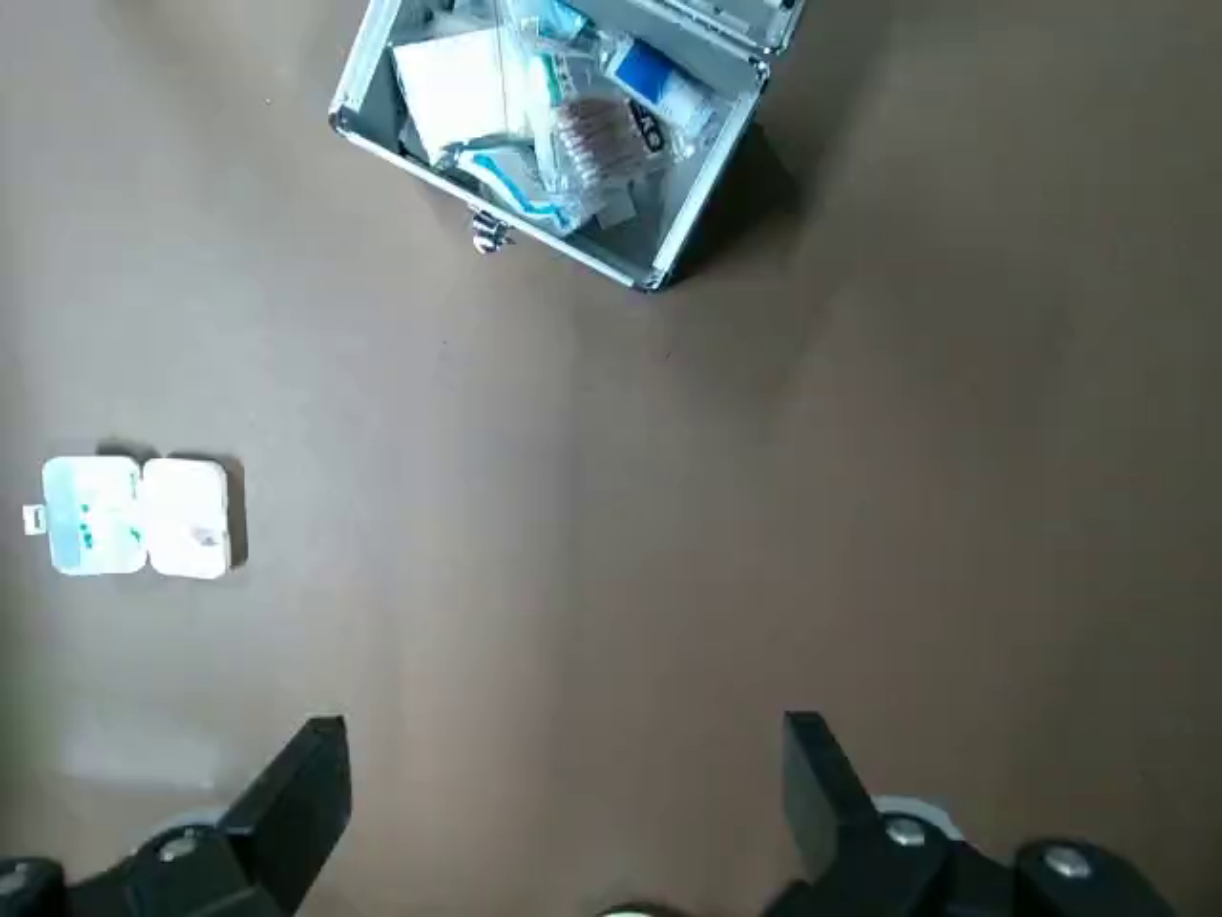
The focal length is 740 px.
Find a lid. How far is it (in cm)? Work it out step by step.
Location: (111, 516)
Opposite edges: (126, 572), (128, 460)
Size in pixels = sqrt((128 - 126)^2 + (572 - 460)^2) = 112 px
Real size ≈ 10.9 cm
Distance from the camera = focal length * real size / size in pixels = 740 * 10.9 / 112 = 72.0 cm
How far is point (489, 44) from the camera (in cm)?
50.6
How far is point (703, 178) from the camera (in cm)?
47.2
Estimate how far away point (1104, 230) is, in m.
0.560
